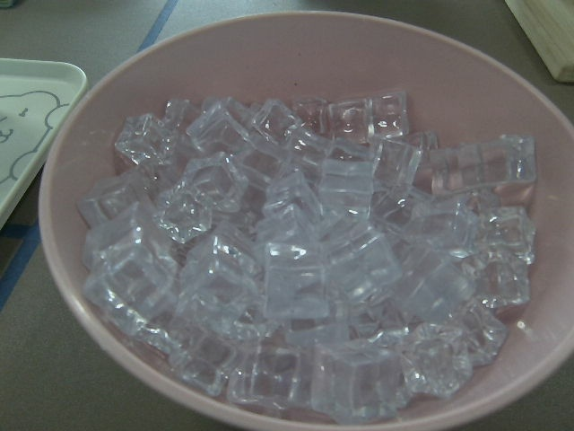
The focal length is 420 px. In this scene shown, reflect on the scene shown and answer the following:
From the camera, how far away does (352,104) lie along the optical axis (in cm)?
22.7

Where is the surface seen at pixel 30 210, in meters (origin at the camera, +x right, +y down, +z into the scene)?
(-0.157, -0.005, 0.254)

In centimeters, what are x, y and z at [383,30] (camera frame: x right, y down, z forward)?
(4.8, -9.3, 20.8)

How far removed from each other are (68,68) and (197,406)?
310 millimetres

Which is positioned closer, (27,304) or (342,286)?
(342,286)

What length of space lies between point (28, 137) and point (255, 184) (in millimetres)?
192

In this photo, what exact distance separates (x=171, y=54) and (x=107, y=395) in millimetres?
164

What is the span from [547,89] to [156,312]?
1.183 feet

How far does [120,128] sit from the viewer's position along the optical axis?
0.635 ft

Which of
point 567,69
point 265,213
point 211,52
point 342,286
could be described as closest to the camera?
point 342,286

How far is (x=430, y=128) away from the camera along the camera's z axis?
8.55 inches

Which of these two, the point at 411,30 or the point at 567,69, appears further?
the point at 567,69

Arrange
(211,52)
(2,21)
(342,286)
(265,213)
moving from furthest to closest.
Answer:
(2,21) → (211,52) → (265,213) → (342,286)

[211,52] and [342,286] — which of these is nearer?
[342,286]

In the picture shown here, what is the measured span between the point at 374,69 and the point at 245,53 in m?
0.07

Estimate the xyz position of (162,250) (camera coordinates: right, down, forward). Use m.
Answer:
(-0.047, 0.012, 0.156)

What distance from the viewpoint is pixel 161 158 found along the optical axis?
0.19 metres

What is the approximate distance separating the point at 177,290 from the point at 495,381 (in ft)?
0.35

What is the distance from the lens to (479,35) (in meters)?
0.40

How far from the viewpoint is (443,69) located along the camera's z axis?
0.662 ft

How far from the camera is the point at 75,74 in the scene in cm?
32.2

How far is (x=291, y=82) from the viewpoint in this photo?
0.23m

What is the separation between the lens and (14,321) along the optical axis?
0.693ft
